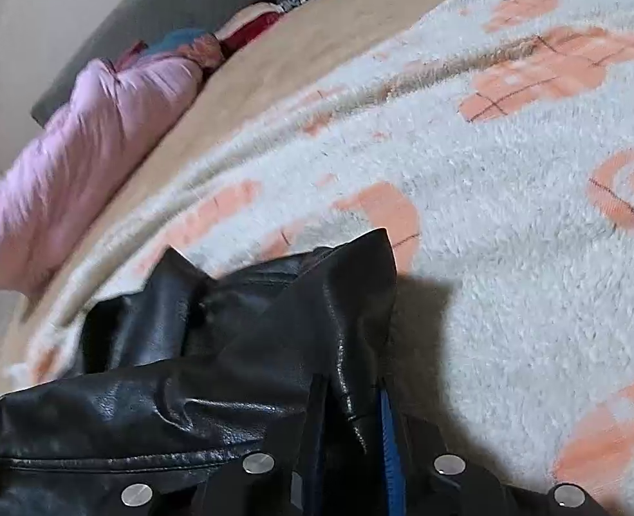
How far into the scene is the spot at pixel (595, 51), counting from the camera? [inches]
7.3 inches
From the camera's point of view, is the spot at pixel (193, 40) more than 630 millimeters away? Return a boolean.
True
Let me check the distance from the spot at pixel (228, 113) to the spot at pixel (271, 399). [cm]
63.8 centimeters
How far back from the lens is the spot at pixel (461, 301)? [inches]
5.8 inches
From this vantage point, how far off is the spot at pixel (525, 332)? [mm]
121 millimeters
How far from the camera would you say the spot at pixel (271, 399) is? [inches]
4.7 inches
